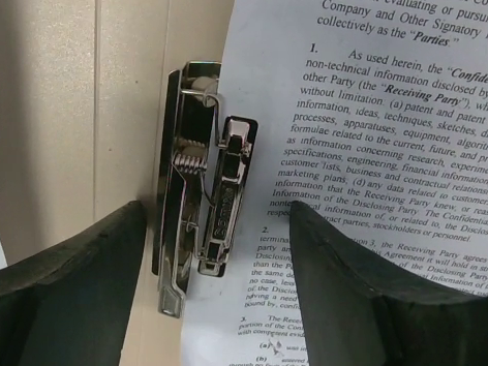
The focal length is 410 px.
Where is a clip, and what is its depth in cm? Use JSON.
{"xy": [193, 101], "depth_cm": 12.7}
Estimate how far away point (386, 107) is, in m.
0.13
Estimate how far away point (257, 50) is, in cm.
12.1
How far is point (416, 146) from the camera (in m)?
0.14
